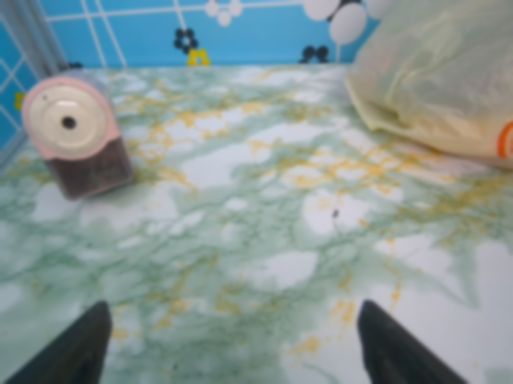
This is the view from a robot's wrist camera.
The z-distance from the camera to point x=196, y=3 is 0.342 m.
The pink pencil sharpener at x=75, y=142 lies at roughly 0.169 m from the camera.
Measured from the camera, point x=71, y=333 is 0.073 m away.
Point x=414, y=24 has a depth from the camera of 0.260 m.
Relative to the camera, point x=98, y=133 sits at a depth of 0.175 m.
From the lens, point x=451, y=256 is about 0.209 m away.
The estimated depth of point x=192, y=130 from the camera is 0.279 m.
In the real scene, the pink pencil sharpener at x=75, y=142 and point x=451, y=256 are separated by 0.288 m, point to point.
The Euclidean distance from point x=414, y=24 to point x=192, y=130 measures 0.250 m.
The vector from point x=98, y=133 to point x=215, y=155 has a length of 0.113 m.
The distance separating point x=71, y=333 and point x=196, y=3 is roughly 0.402 m.
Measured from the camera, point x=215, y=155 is 0.259 m away.
